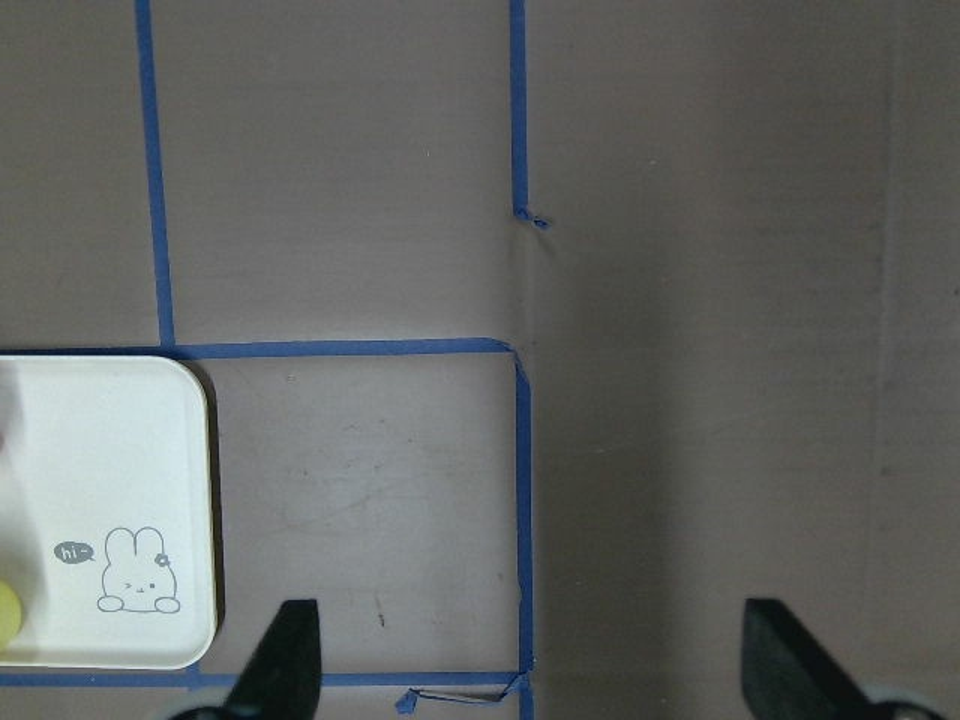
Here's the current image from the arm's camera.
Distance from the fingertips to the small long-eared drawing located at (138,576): 42.7 centimeters.
